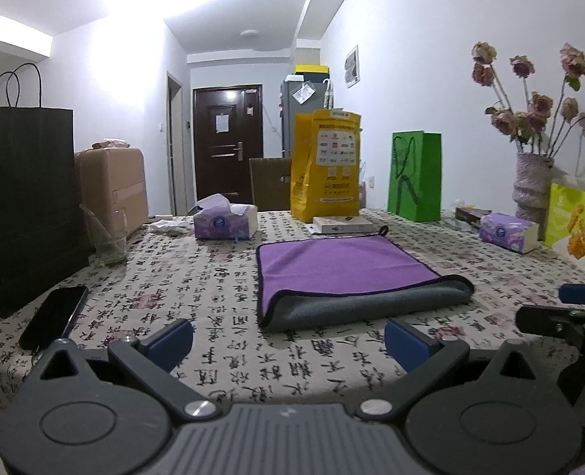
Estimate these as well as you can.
Prompt: distance from camera to the tablecloth located at (195,284)?
Response: Approx. 17.4 inches

Prompt: Point to the towel, then give the depth in inches.
Response: (347,274), 18.4 inches

Prompt: how far away is the yellow bag located at (326,165) from the camera in this shot
Response: Approx. 30.5 inches

Prompt: From this vantage point, how far off is point (227,76)?
Response: Approx. 176.8 inches

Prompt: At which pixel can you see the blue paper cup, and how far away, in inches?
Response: This photo doesn't show any blue paper cup.

Prompt: Where in the image do you see a dark phone, and how far from the camera (in inches)?
Response: (55,317), 11.8 inches

